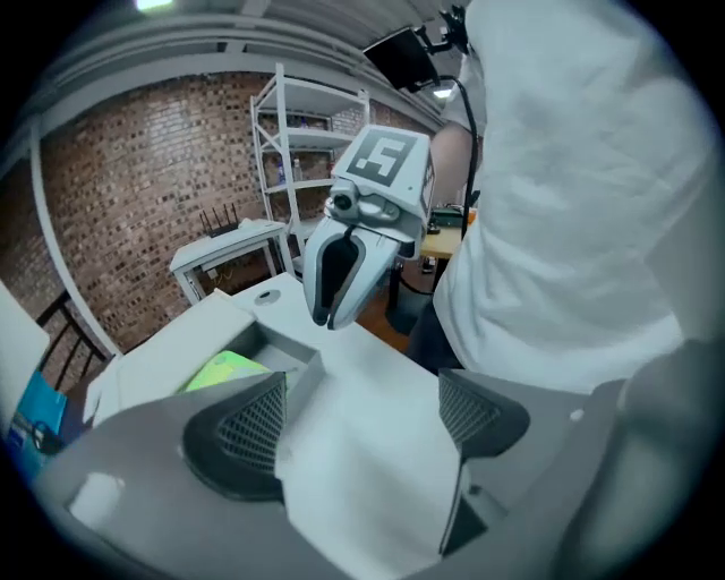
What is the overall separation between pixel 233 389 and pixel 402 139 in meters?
0.196

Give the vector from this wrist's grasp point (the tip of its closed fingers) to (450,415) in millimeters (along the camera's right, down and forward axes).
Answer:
(36, 12, -40)

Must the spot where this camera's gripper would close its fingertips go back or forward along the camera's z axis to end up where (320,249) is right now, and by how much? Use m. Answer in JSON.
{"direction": "forward", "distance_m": 0.062}

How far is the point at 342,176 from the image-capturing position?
14.1 cm

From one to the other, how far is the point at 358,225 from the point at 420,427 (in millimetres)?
233

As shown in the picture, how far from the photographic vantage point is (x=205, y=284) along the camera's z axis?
134.0 cm

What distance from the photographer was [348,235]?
0.171m

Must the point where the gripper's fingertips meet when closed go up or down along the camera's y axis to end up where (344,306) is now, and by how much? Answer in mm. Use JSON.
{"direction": "up", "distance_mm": 37}

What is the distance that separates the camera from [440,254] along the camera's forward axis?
2.141 feet

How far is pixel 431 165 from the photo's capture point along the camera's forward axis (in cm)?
12.8

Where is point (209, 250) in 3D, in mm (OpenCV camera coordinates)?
(-936, -226, 818)

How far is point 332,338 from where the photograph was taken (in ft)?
0.920

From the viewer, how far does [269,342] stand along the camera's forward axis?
25.5 centimetres

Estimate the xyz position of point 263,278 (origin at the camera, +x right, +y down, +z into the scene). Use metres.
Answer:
(-1.156, -0.115, 1.813)

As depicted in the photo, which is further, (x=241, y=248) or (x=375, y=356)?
(x=241, y=248)

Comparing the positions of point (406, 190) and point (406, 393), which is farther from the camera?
point (406, 393)

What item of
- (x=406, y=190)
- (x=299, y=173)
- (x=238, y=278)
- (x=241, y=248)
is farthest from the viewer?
(x=238, y=278)

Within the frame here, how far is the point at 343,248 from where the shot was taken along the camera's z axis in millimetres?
188

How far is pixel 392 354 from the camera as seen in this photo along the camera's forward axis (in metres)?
0.250

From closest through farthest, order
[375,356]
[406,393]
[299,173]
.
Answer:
[406,393] → [375,356] → [299,173]

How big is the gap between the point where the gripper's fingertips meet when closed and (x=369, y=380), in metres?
0.128

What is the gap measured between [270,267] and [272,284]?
4.701 ft

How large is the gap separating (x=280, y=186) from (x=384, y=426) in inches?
64.32

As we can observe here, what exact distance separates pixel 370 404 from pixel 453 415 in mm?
150

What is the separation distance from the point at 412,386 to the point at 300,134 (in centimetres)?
154.1

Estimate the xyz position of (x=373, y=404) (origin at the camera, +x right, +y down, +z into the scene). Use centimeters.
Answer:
(1.2, 14.5, 18.7)

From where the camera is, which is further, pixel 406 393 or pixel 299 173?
pixel 299 173
